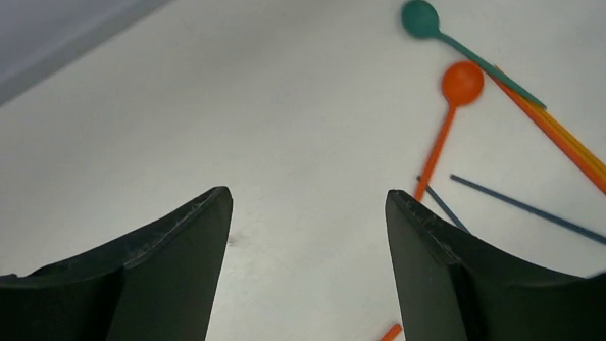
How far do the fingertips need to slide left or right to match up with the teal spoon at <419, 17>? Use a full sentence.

Centering the tool tip on the teal spoon at <419, 17> calls for a sideways translation of 10.4 cm to the right.

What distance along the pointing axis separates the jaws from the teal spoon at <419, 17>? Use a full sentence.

The teal spoon at <419, 17> lies ahead of the gripper tips, along the gripper axis, by 28.5 cm.

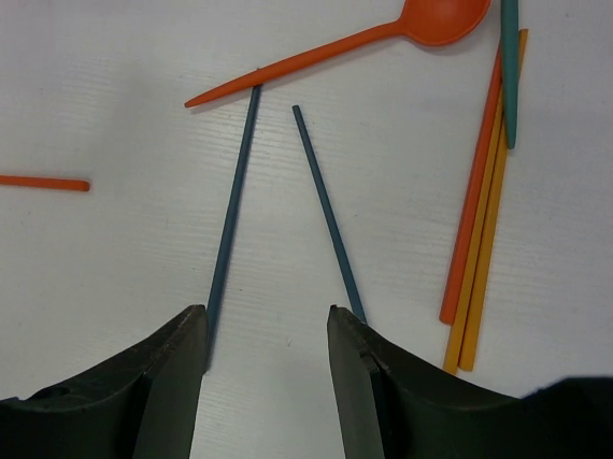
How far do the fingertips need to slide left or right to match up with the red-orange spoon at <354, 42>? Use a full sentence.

Centering the tool tip on the red-orange spoon at <354, 42> calls for a sideways translation of 4.9 cm to the right.

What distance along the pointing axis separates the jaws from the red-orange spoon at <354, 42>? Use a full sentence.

The red-orange spoon at <354, 42> lies ahead of the gripper tips, along the gripper axis, by 16.3 cm.

